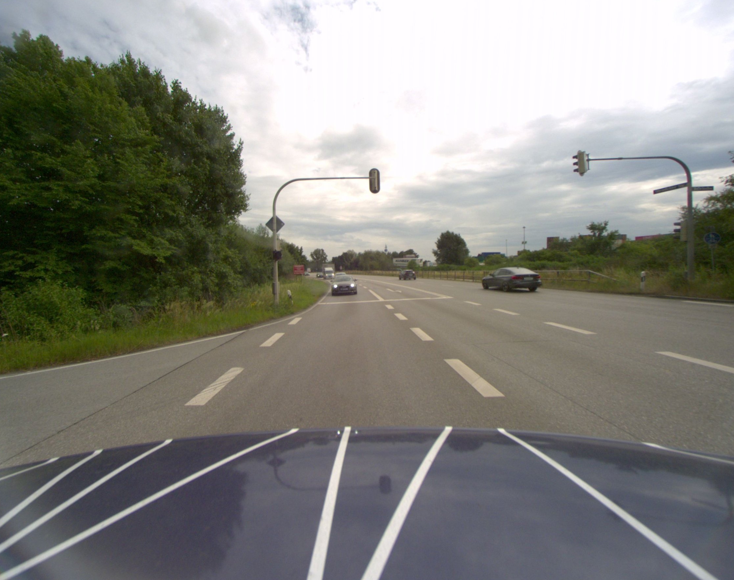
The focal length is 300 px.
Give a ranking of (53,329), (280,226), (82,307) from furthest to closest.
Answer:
(280,226) > (82,307) > (53,329)

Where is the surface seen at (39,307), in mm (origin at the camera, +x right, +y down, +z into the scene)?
(-7922, 428, 6722)

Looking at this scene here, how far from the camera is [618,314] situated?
10.1 metres

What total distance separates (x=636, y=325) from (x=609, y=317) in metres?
1.20

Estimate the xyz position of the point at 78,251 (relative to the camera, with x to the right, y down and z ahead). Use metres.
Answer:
(-9.23, -1.23, 8.91)

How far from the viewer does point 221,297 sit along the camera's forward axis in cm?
1431

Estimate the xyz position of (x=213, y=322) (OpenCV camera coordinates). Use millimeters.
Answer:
(-4597, 963, 8635)

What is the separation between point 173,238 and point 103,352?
18.5 ft

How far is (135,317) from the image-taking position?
9671 millimetres

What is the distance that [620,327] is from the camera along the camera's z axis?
817cm

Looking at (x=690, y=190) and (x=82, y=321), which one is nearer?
(x=82, y=321)

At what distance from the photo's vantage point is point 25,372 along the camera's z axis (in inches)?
207

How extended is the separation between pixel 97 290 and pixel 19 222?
2.85 metres

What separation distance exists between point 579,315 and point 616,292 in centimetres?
740

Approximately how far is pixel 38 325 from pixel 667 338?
46.4 ft

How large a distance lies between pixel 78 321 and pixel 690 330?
14.9 meters

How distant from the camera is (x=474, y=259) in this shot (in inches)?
3186

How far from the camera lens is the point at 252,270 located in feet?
88.5

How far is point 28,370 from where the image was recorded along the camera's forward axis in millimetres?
5290

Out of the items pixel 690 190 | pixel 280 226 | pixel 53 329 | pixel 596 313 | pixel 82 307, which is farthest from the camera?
pixel 690 190

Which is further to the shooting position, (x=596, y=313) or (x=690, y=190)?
(x=690, y=190)

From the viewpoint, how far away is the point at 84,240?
8.79 meters
